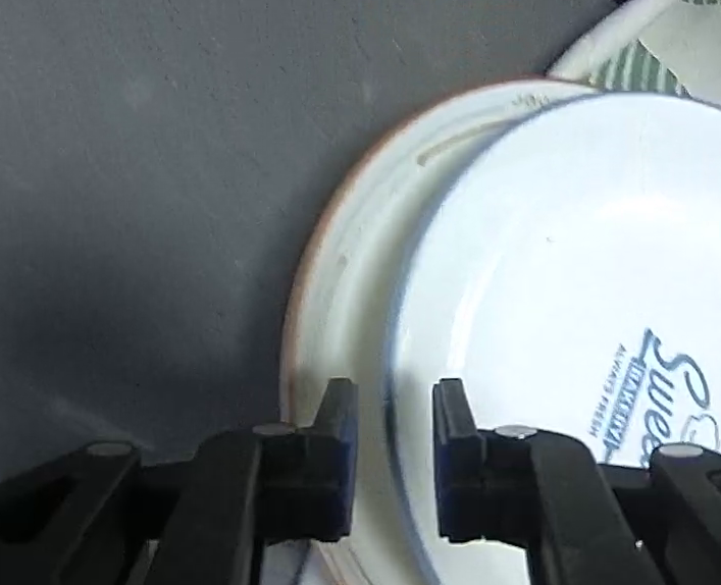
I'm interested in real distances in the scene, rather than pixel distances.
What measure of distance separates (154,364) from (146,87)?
0.084 meters

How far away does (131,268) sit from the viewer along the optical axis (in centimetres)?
20.7

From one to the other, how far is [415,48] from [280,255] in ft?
0.302

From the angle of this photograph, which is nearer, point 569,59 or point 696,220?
point 696,220

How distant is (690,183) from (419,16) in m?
0.113

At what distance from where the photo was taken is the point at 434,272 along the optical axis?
0.181 meters

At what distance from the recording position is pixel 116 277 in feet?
0.673

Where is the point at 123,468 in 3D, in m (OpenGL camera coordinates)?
(-0.030, -0.023, -0.093)

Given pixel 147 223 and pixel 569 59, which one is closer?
pixel 147 223

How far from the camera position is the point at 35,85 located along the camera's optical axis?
0.207 m

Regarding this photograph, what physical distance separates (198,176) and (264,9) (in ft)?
0.213

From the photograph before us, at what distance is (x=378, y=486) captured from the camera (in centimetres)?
16.3

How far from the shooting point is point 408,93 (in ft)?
0.828

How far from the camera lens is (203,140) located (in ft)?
0.731

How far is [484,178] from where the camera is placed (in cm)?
18.9

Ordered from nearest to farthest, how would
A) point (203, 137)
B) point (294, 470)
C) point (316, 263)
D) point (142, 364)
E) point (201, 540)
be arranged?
point (201, 540) → point (294, 470) → point (316, 263) → point (142, 364) → point (203, 137)

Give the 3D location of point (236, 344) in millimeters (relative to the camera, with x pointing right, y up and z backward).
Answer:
(-35, -15, -213)

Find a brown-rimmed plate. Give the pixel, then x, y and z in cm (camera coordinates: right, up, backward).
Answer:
(359, 200), at (0.0, 2.3, -18.9)
